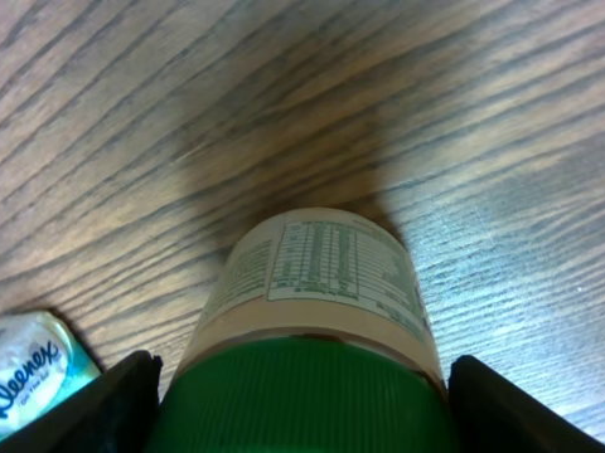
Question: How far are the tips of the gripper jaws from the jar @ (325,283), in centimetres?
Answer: 2.2 cm

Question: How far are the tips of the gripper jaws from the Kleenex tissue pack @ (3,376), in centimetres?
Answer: 11.2 cm

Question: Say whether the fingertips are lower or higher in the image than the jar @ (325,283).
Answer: lower

